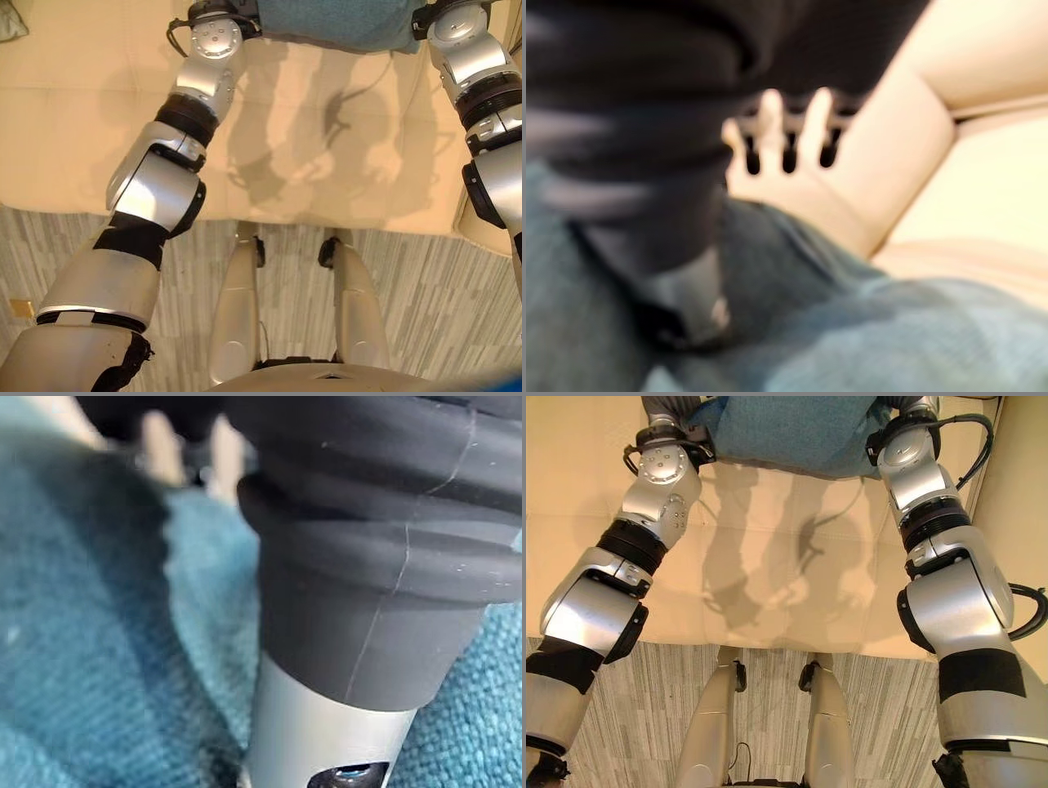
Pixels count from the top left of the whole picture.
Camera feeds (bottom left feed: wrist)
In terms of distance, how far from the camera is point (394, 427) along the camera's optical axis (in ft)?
0.176

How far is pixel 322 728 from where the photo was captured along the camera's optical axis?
0.067m

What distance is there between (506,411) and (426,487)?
0.055 ft

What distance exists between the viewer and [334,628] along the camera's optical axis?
0.203 feet

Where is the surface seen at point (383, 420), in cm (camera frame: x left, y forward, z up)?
(-1.8, 5.4, 2.6)

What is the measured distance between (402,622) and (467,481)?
0.023 metres

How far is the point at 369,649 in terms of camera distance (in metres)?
0.062

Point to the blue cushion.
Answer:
[7,667]

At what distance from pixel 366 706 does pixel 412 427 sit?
0.151 ft

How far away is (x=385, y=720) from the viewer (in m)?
0.068

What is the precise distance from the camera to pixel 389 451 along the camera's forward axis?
5.4cm

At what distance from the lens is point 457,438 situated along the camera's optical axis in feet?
0.174

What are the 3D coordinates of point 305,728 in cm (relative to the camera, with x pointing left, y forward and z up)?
(-0.8, 6.9, -2.5)

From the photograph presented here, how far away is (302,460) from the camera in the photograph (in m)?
0.061
